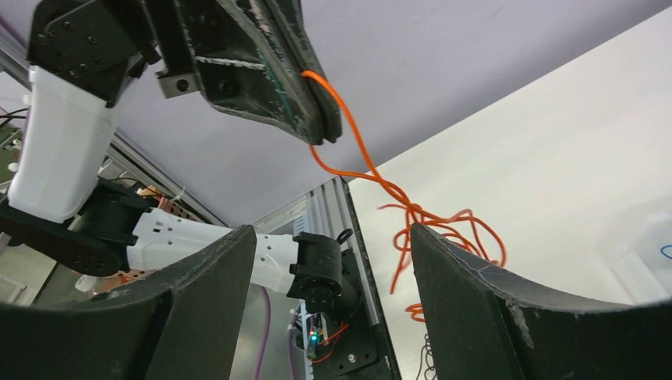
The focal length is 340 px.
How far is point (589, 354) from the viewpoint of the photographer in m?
0.049

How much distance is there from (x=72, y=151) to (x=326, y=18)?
0.430 m

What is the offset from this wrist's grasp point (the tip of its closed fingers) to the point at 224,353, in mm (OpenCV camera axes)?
(-33, 35, -42)

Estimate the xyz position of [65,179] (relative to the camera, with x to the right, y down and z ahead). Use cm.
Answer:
(-24.8, -1.1, 31.3)

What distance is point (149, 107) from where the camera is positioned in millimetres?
613

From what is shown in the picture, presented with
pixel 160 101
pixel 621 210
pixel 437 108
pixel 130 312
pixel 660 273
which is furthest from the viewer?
pixel 437 108

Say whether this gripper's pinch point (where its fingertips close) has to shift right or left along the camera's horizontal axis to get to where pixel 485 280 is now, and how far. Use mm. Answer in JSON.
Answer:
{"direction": "right", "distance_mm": 38}

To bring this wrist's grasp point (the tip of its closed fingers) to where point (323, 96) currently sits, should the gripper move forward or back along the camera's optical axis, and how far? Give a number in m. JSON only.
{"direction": "back", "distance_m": 0.028}

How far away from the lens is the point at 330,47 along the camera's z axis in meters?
0.597

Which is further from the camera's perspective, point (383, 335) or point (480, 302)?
point (383, 335)

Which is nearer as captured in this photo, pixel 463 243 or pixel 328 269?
pixel 328 269

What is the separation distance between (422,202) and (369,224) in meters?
0.103

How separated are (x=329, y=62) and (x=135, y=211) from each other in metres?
0.400

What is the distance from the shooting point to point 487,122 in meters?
0.633

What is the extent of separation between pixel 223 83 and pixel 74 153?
21.5cm

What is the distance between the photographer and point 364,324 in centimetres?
49.2

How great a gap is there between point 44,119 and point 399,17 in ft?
1.711

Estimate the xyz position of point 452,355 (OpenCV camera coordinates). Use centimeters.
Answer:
(3.3, 4.6, 9.6)

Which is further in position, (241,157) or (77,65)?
(241,157)

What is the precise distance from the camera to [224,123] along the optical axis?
0.656 m

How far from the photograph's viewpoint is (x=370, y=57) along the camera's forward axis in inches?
24.33

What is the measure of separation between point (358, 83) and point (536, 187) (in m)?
0.351

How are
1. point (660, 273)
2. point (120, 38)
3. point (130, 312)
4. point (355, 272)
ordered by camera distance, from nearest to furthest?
1. point (130, 312)
2. point (120, 38)
3. point (660, 273)
4. point (355, 272)

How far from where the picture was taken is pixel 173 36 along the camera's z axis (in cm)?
16.2

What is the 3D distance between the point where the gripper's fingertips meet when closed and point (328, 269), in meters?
0.299

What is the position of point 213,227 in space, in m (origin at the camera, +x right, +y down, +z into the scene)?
(-0.153, 0.046, 0.432)

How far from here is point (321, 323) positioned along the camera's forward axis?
53.5 centimetres
